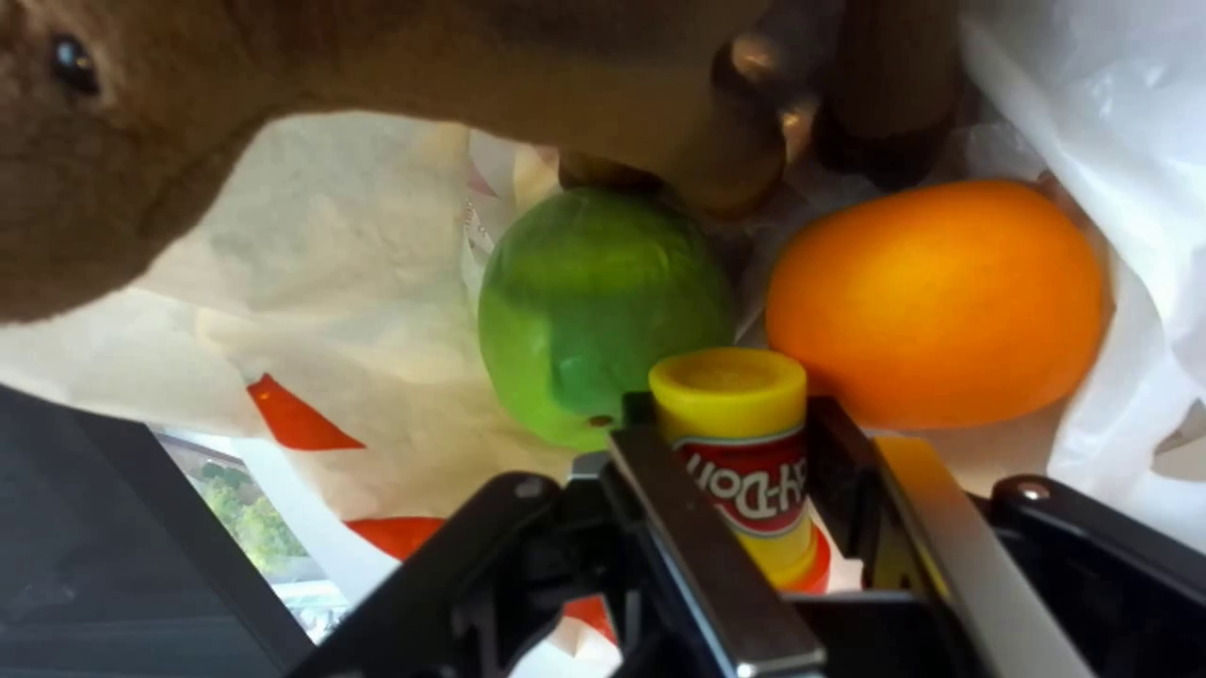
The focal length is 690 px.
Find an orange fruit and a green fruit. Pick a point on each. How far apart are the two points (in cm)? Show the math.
Orange fruit: pixel (938, 307), depth: about 14.1 cm
Green fruit: pixel (593, 302), depth: about 17.0 cm
Gap across the image: about 7.1 cm
Depth gap = 17.0 - 14.1 = 2.9 cm
Total distance = sqrt(gap across the image^2 + depth gap^2) = sqrt(7.1^2 + 2.9^2) = 7.7 cm
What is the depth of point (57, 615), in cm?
82.2
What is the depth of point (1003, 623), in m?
0.08
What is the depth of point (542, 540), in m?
0.11
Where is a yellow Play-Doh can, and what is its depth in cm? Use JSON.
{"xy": [754, 476], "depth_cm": 14.5}
